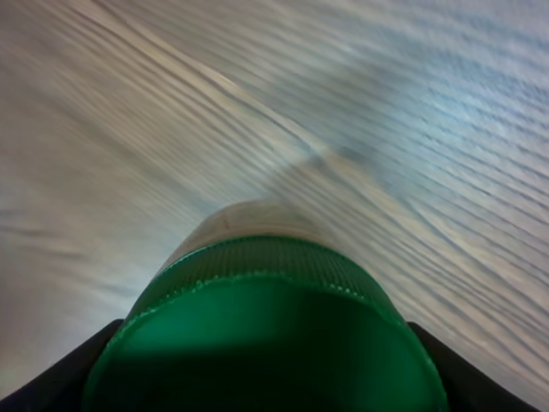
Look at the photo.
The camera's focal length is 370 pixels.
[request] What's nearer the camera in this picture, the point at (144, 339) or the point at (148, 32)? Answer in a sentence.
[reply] The point at (144, 339) is in front.
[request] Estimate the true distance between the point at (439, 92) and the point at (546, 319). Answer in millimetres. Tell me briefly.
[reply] approx 147 mm
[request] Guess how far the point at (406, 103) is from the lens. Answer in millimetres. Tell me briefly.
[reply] 212 mm.
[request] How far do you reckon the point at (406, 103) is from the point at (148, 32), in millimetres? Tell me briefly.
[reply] 167 mm or so.
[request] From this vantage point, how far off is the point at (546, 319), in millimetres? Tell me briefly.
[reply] Somewhere near 218 mm.
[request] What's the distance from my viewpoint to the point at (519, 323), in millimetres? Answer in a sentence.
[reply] That's 221 mm.
